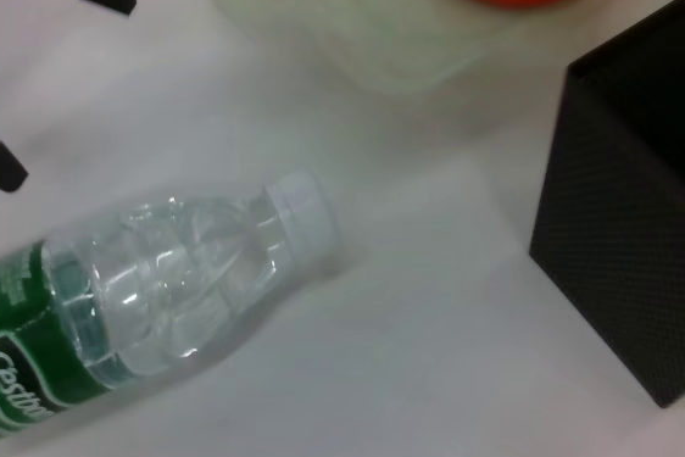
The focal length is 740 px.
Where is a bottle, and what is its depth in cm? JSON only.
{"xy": [117, 300], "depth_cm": 24.8}
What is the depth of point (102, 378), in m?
0.253
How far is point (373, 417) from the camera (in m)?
0.264
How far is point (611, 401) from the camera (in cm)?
25.1
